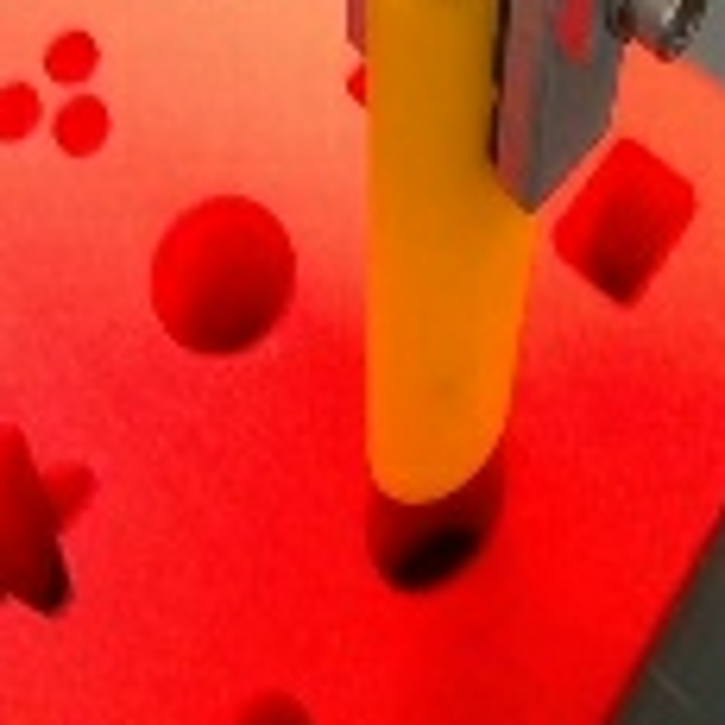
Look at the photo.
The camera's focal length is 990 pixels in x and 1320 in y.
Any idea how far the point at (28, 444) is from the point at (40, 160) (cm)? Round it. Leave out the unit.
6

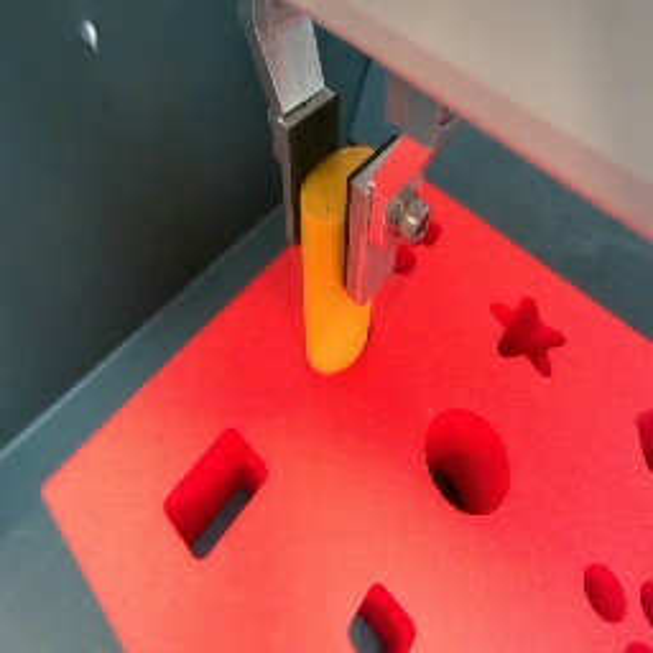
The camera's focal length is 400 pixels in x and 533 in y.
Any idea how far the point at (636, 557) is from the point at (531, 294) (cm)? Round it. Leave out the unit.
10

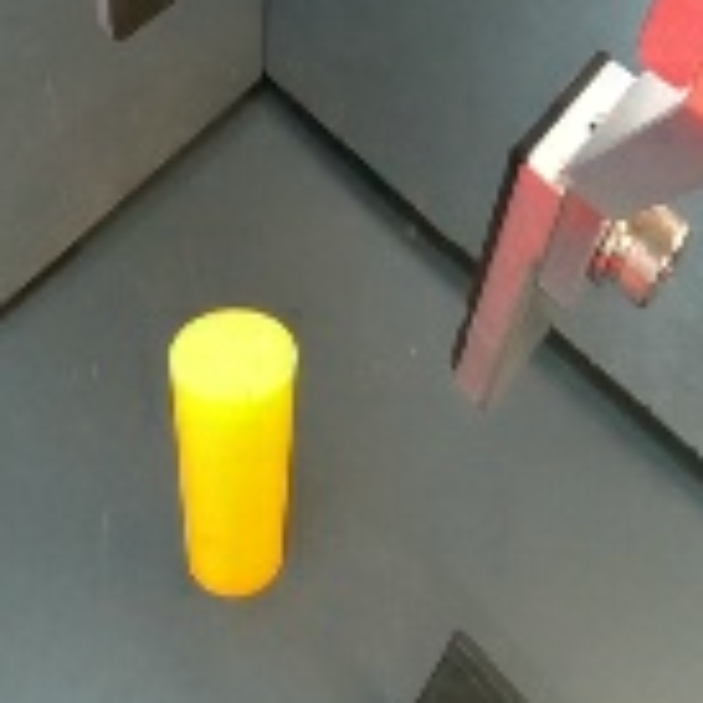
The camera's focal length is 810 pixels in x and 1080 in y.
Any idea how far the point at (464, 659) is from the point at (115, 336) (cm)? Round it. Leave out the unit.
17

